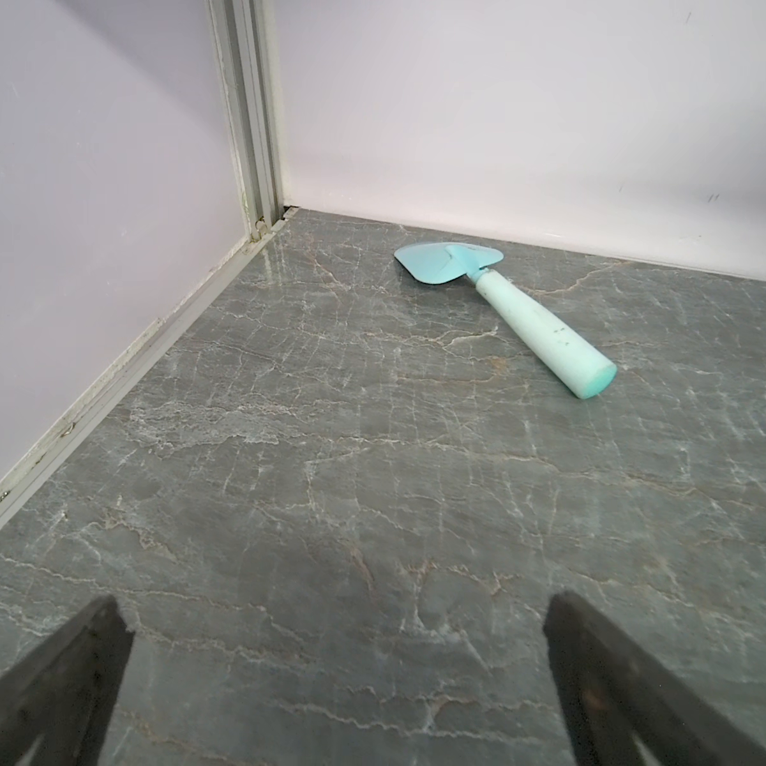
end effector approach distance the pale teal plastic hand trowel at (503, 311) - 21.7 cm
sideways alignment to the pale teal plastic hand trowel at (503, 311) - 12.0 cm right
